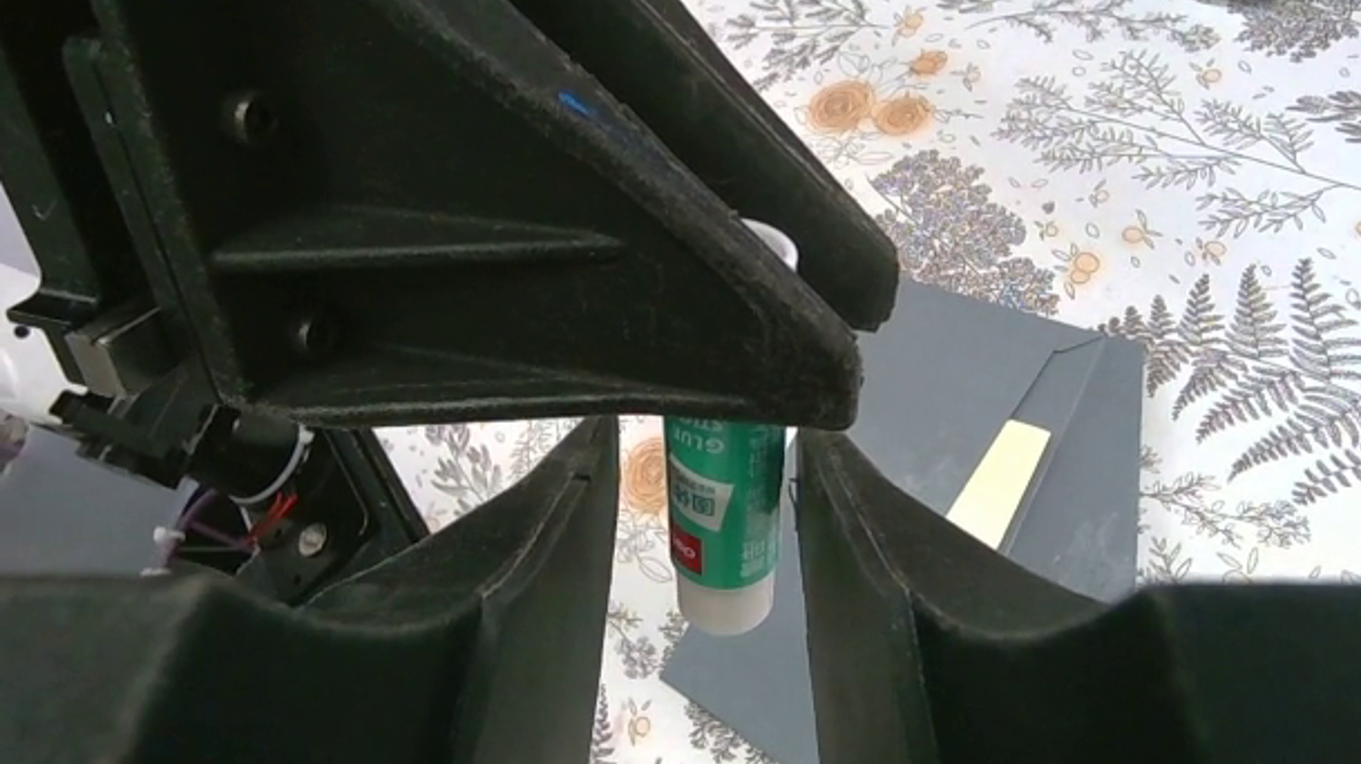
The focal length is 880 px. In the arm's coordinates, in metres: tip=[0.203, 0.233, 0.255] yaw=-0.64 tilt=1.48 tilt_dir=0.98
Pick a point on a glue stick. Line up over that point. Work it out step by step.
Glue stick: pixel (722, 465)
Going straight down, the gripper lands at: (707, 431)
Offset right in the image ≈ 0.008 m
Offset up in the image ≈ -0.012 m
Image right, in the arm's axes = (cos(yaw), sin(yaw)) = (cos(-0.64), sin(-0.64)) = (0.802, -0.597)
Image up, in the arm's axes = (-sin(yaw), cos(yaw)) = (0.597, 0.802)
Move = offset right × image right + offset up × image up = 0.008 × (0.802, -0.597) + (-0.012) × (0.597, 0.802) = (-0.001, -0.014) m
New position = tip + move = (0.203, 0.233) + (-0.001, -0.014) = (0.202, 0.219) m
Length of the move = √((-0.001)² + (-0.014)²) = 0.014 m
Lined up to begin with (within 0.02 m)? 0.014 < 0.02, so yes
